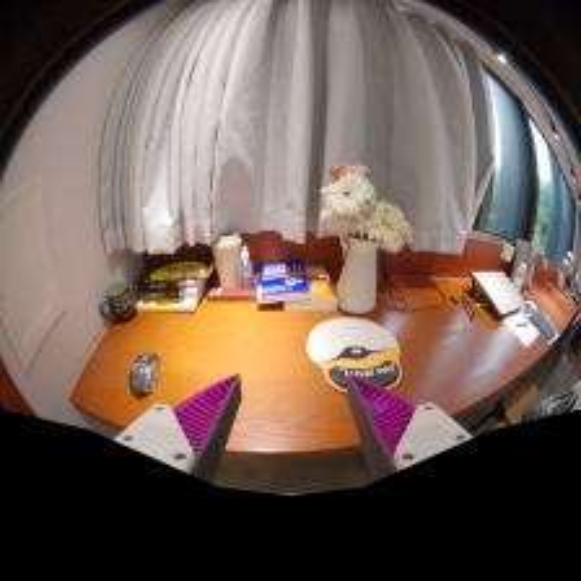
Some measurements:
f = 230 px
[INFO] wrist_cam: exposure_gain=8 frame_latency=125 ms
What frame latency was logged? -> 125 ms
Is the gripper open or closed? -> Open
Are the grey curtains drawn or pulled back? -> Mostly drawn
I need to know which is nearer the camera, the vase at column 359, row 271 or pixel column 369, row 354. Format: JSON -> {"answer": "pixel column 369, row 354"}
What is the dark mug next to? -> The dark mug is next to a stack of books at the left of the desk.
